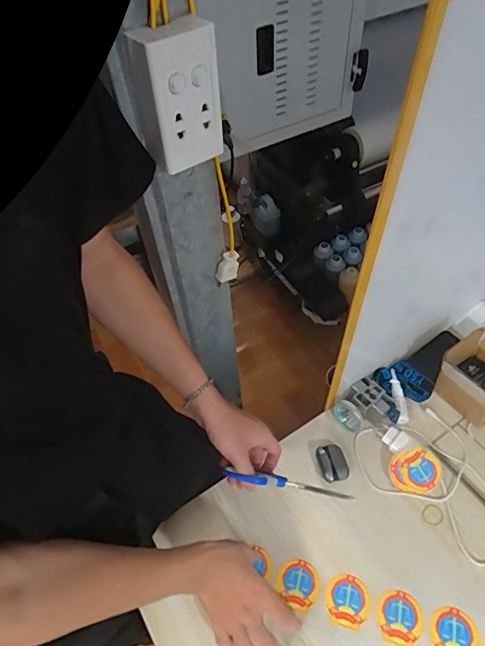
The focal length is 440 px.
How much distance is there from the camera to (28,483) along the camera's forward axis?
0.377 m

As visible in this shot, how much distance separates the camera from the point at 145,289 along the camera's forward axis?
557 mm

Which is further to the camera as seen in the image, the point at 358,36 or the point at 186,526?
the point at 358,36

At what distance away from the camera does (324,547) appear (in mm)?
688

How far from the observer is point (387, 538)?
689 millimetres

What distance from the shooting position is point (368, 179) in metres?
1.495

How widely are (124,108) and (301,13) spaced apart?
0.899 m

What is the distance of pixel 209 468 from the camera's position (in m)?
0.710

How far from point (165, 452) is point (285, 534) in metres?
0.249

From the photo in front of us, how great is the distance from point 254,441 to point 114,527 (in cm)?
20.7

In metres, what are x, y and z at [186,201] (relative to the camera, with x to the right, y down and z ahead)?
(-0.068, -0.148, 0.541)

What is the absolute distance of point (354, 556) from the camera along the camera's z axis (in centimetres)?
67.7

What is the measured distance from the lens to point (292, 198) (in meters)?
1.806

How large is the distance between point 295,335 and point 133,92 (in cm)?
161.0

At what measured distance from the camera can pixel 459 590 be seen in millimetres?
639

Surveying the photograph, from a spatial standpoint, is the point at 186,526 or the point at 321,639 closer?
the point at 321,639

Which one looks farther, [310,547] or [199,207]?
[310,547]

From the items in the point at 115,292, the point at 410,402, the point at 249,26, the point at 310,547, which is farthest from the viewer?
the point at 249,26

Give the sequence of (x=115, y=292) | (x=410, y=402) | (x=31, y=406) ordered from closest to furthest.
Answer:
1. (x=31, y=406)
2. (x=115, y=292)
3. (x=410, y=402)

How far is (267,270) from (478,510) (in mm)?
1485

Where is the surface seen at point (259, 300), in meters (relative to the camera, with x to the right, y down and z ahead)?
(0.081, -0.106, 2.071)

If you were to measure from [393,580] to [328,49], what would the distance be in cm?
123.6

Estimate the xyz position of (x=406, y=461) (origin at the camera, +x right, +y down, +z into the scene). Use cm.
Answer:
(27.3, 23.0, 73.8)
